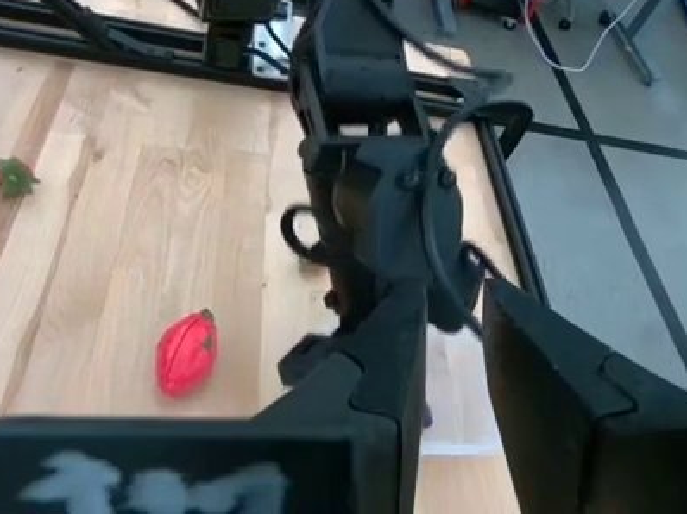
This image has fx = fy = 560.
**Question:** In this image, is the red tomato at 185,347 narrower than 3 in? Reply YES or NO.
**Answer:** YES

**Question:** Distance of the red tomato at 185,347 from the lens? Measure in inches.
**Answer:** About 18.1 in

